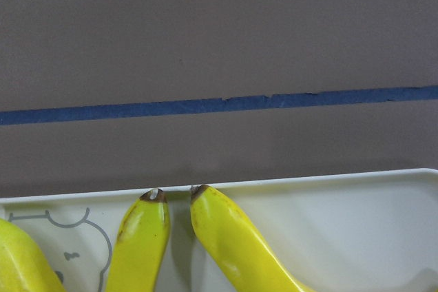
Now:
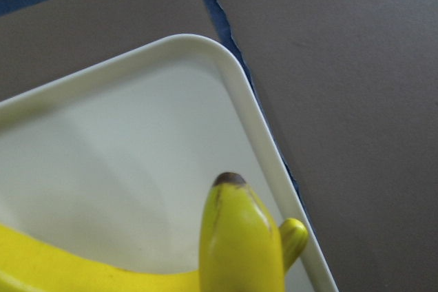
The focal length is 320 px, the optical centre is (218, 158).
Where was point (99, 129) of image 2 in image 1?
[339, 216]
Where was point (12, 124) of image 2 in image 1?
[280, 191]
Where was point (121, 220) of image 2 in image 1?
[330, 291]
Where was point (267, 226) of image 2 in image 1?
out of view
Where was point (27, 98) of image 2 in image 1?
[303, 180]
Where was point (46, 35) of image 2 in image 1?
[326, 133]
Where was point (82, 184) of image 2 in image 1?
[312, 253]
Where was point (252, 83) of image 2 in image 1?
out of view
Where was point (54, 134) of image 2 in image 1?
[306, 208]
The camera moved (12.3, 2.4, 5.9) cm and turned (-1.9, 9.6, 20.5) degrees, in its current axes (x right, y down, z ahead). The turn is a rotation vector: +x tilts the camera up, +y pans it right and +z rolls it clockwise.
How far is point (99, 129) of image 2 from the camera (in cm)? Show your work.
Same point in image 1: (339, 216)
Lens distortion: small
Without the rotation = (339, 216) rotated by (1.9, -9.6, -20.5) degrees = (291, 168)
Disparity in x = 291 − 99 = 192 px
Pixels from centre = 291 − 218 = 73 px
Depth = (focal length × move right − pixels from centre × move ahead) / disparity = (320 × 12.3 − 73 × 5.9) / 192 = (3936 − 430.7) / 192 = 3505.3 / 192 = 18.3 cm
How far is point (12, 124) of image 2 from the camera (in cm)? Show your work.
Same point in image 1: (280, 191)
Lens distortion: small
Without the rotation = (280, 191) rotated by (1.9, -9.6, -20.5) degrees = (232, 166)
Disparity in x = 232 − 12 = 220 px
Pixels from centre = 232 − 218 = 14 px
Depth = (focal length × move right − pixels from centre × move ahead) / disparity = (320 × 12.3 − 14 × 5.9) / 220 = (3936 − 82.6) / 220 = 3853.4 / 220 = 17.5 cm
